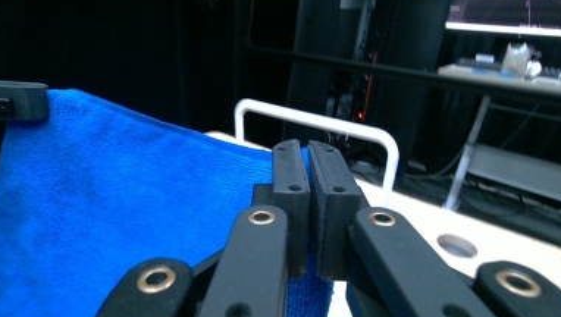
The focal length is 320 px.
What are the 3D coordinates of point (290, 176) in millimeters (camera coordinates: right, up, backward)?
(3, -5, -87)

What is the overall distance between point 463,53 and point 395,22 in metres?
0.41

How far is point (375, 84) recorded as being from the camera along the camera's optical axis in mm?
2043

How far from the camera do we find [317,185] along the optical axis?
0.279 feet

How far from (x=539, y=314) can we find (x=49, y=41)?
1.29 meters

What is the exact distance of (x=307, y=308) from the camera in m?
0.09

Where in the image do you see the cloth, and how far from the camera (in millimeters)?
(113, 216), 191 millimeters

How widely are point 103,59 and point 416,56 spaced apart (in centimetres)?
148.2

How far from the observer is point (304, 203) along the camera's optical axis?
80 mm

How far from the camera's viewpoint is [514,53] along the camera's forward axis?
107.7cm

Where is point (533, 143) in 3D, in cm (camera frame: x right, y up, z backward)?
(129.2, 7.9, -162.8)

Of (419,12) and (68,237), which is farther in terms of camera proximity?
(419,12)

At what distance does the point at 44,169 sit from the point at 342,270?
21.5 centimetres

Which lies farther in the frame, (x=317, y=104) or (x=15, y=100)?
(x=317, y=104)

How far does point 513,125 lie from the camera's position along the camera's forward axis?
5.291 ft

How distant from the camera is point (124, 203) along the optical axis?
189mm

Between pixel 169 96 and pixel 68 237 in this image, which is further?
pixel 169 96

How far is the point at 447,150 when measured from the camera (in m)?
1.92
